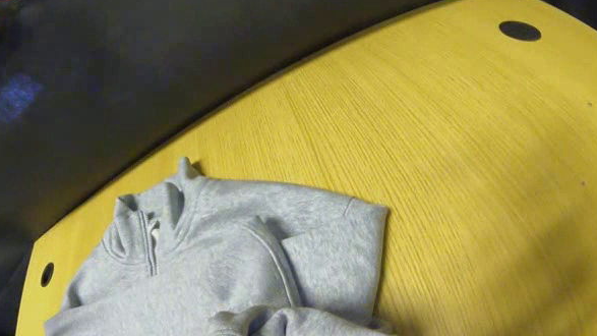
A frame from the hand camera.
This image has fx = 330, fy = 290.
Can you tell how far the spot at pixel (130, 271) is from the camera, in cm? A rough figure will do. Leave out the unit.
30
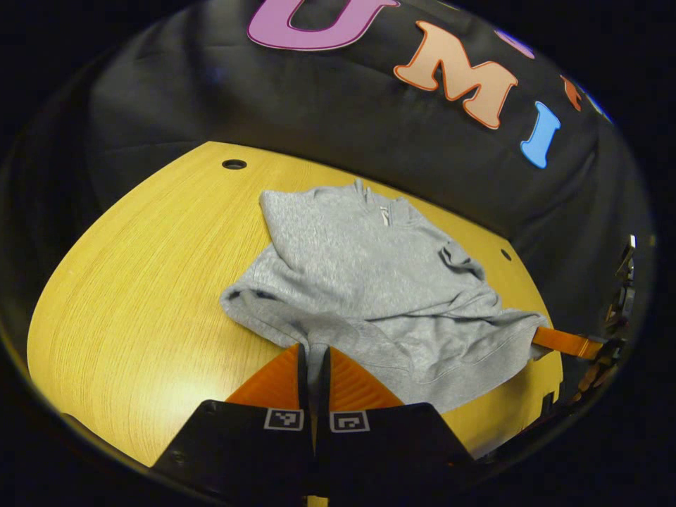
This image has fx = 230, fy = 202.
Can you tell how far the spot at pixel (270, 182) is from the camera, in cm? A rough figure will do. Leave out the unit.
39
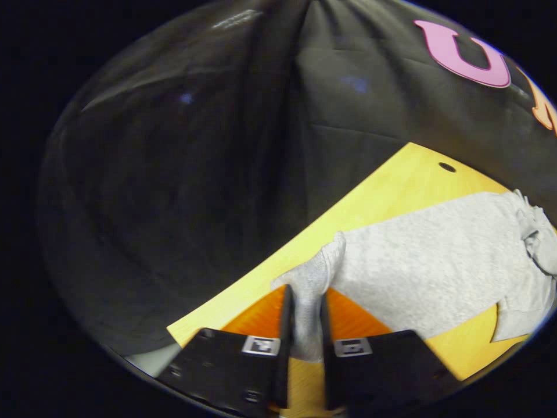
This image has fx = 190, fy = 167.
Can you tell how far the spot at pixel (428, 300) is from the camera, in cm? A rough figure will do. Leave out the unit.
10
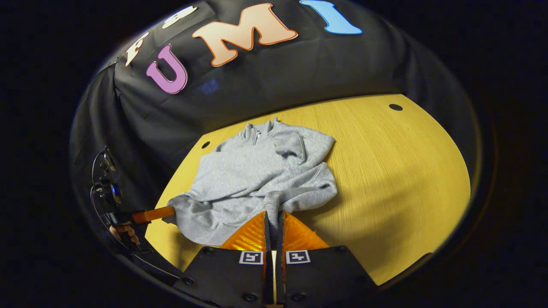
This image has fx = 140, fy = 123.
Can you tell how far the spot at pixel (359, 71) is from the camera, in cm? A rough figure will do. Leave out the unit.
35
